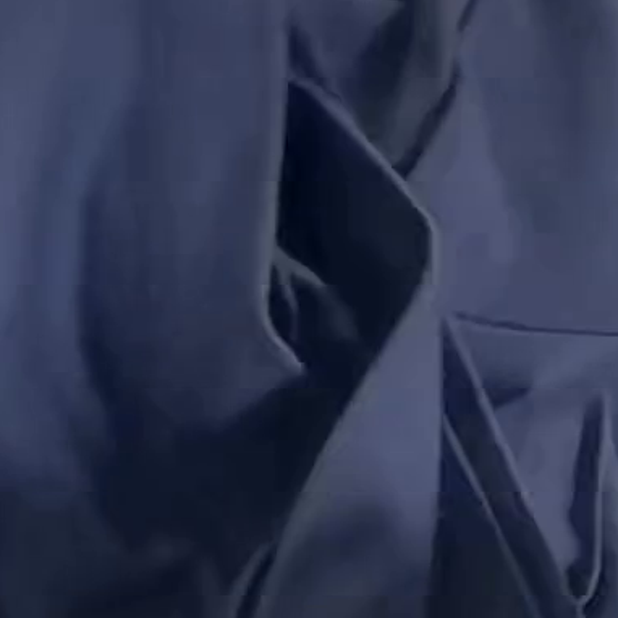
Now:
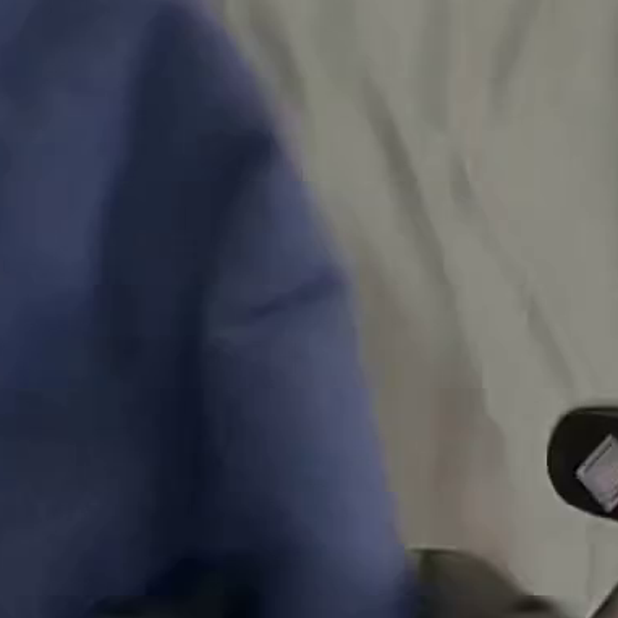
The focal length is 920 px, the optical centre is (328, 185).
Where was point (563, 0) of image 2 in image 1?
out of view
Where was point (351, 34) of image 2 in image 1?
out of view
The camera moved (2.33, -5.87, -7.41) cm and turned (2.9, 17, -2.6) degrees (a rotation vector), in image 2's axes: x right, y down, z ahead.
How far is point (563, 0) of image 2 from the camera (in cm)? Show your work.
In image 1: out of view, so can't triangulate
Depth ≈ 54.7 cm
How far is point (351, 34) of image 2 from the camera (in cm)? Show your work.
In image 1: out of view, so can't triangulate
Depth ≈ 39.0 cm
